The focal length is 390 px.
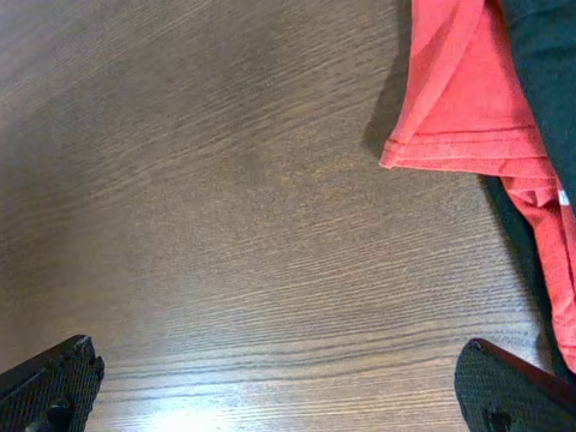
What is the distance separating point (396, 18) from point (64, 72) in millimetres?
273

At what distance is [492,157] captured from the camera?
210 millimetres

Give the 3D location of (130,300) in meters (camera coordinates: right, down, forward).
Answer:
(-0.134, 0.072, 0.326)

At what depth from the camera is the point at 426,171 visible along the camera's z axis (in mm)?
238

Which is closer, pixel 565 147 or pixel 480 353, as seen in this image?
pixel 480 353

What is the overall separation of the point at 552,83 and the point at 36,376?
0.22 metres

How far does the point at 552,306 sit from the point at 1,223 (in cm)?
45.3

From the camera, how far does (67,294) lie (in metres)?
0.35

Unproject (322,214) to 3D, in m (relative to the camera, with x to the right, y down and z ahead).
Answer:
(0.023, -0.001, 0.262)

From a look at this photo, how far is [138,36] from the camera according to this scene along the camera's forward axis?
0.30 m

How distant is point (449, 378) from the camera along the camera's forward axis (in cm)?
24.6

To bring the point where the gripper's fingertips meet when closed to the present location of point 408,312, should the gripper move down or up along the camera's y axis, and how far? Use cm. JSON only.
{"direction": "down", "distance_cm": 2.7}

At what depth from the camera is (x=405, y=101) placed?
0.23 metres

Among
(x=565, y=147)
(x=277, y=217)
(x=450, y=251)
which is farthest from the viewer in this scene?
(x=277, y=217)

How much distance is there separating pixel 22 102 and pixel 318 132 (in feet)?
0.92

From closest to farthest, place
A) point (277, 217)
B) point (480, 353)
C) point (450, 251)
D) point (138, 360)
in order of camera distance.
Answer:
point (480, 353) < point (450, 251) < point (277, 217) < point (138, 360)

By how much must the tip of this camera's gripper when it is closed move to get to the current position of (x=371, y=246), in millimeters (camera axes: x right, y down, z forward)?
(57, -15, 159)

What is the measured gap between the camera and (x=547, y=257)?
20.3 centimetres

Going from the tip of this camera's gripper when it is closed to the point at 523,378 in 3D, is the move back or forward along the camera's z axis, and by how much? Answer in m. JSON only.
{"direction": "back", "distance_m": 0.022}

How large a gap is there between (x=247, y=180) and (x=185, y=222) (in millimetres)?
63

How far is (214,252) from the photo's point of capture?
29.4 centimetres

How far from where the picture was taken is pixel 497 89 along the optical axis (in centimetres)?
20.1

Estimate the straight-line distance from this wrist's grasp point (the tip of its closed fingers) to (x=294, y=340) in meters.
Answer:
0.19

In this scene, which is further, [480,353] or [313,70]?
[313,70]

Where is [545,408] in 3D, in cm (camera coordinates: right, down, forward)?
(4.4, 3.3, 6.7)

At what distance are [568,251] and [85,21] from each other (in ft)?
1.22
